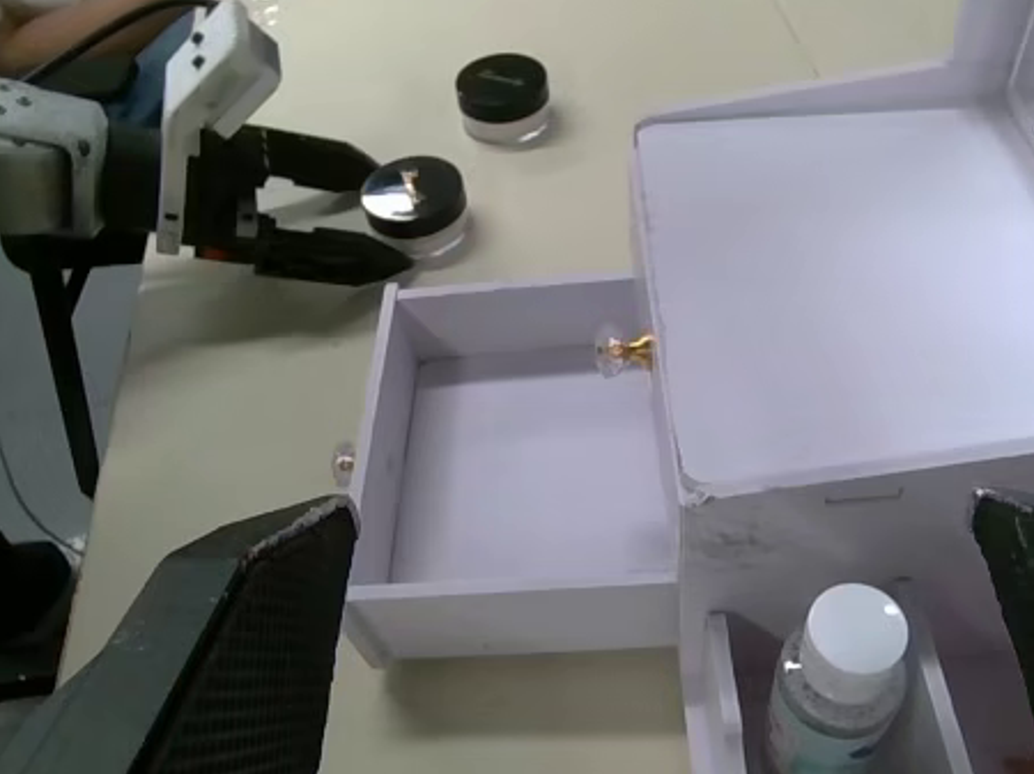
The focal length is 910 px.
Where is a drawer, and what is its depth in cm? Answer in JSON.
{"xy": [518, 511], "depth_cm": 35.7}
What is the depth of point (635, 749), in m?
0.308
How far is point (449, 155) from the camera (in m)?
0.522
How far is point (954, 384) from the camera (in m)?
0.237
